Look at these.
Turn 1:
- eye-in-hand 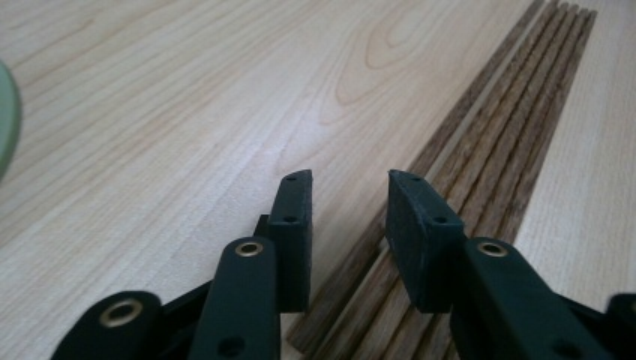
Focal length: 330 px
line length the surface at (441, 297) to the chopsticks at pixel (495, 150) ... 8.9 cm
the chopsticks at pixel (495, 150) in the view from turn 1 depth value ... 13.9 cm
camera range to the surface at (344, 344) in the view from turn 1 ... 9.7 cm
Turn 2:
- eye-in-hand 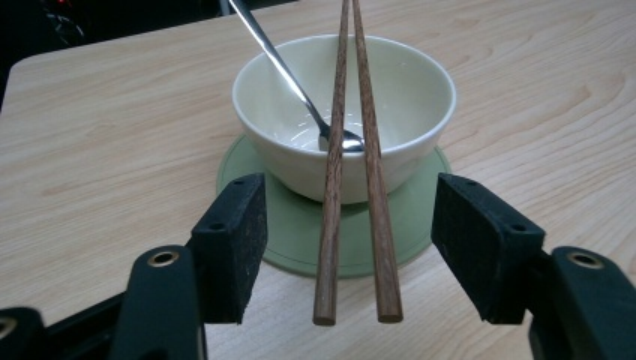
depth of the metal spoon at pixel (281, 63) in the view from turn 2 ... 20.4 cm
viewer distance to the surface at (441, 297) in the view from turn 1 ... 7.5 cm
